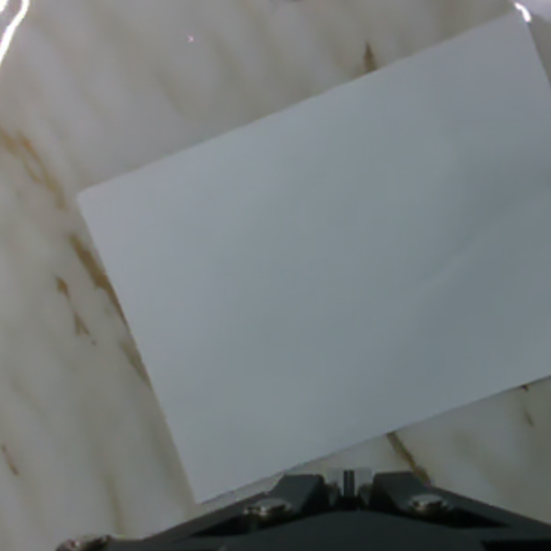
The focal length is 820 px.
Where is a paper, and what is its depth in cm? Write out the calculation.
Pixel: (360, 257)
Edges: (298, 104), (423, 418)
Apparent span = sqrt((423 - 298)^2 + (418 - 104)^2) = 338 px
Actual span ≈ 20.8 cm
Depth = focal length * actual span / apparent span = 820 * 20.8 / 338 = 50.5 cm
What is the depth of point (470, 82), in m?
0.494
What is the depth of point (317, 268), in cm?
50.8
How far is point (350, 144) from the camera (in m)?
0.502
